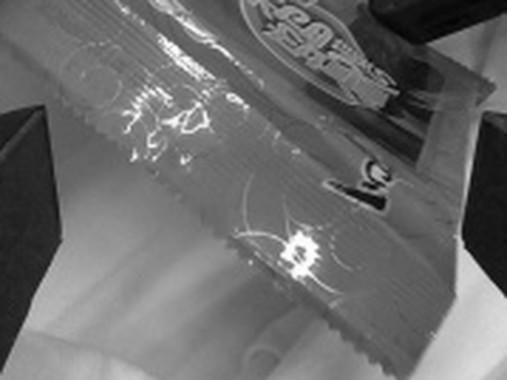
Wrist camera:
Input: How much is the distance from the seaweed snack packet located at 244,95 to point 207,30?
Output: 2.1 cm
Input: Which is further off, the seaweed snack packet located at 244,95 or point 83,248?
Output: point 83,248
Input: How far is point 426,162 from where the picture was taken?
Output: 16.0 cm
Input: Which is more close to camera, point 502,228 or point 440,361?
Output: point 502,228
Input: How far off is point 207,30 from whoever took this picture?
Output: 15.0 cm
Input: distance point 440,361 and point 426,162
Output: 5.0 cm
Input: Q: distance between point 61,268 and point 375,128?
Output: 9.6 cm
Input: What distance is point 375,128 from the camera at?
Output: 16.2 cm
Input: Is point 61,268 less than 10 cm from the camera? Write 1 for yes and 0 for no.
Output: 0
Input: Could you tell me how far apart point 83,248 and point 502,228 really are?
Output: 11.9 cm
